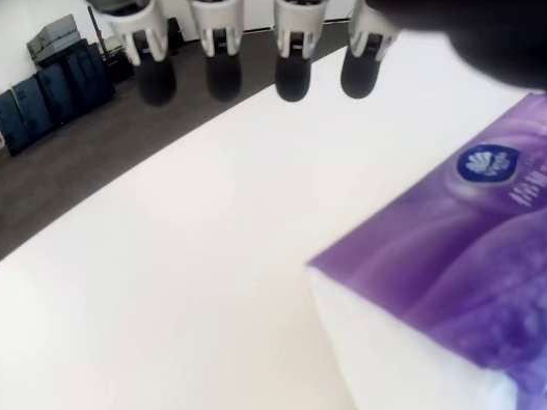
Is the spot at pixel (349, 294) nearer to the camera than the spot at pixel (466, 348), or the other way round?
The spot at pixel (466, 348)
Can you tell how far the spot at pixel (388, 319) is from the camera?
Roughly 79 mm
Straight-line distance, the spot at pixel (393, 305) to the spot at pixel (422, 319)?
Roughly 7 mm
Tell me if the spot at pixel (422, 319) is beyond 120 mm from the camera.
No
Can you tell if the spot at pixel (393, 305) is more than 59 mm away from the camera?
Yes
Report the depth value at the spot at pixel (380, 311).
Roughly 80 mm
